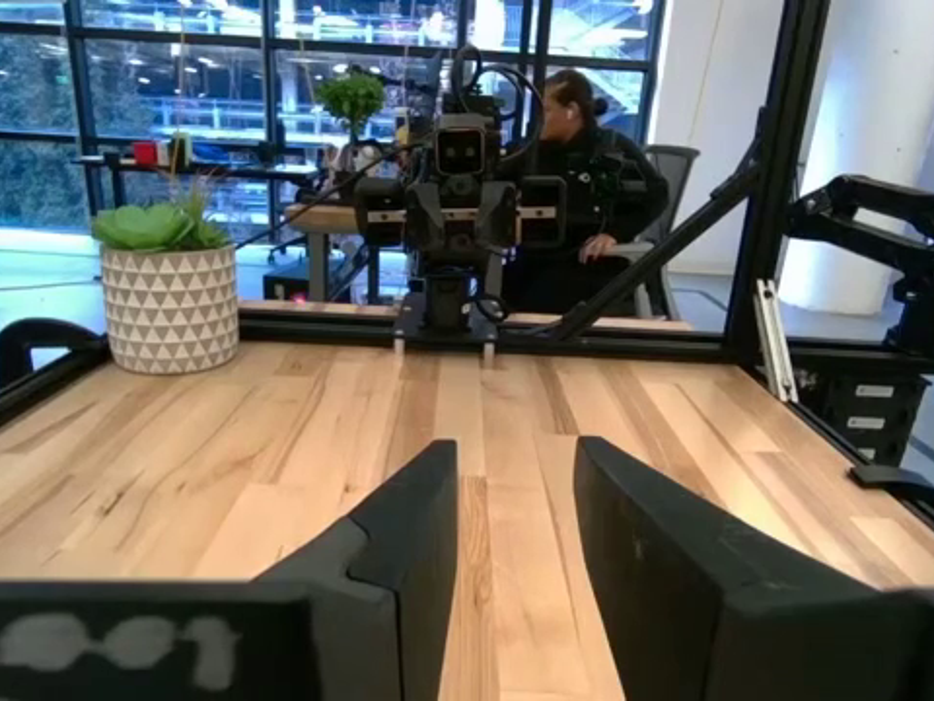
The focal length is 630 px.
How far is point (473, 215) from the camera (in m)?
0.593
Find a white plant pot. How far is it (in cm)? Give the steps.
Position in the image: (170, 291)
Edges: (169, 255), (171, 373)
Span in pixels = √((171 − 169)² + (373 − 255)²) = 118 px
True span ≈ 12.2 cm
Depth = focal length × true span / span in pixels = 630 × 12.2 / 118 = 65.1 cm
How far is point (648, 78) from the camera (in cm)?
398.7
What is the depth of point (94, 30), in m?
3.752
